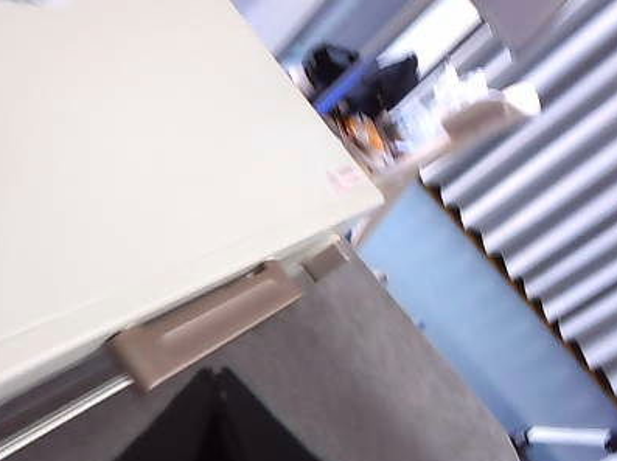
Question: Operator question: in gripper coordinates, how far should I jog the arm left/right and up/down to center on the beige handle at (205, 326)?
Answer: Left 0.5 centimetres and down 7.7 centimetres.

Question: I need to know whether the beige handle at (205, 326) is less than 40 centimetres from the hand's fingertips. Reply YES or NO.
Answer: YES.

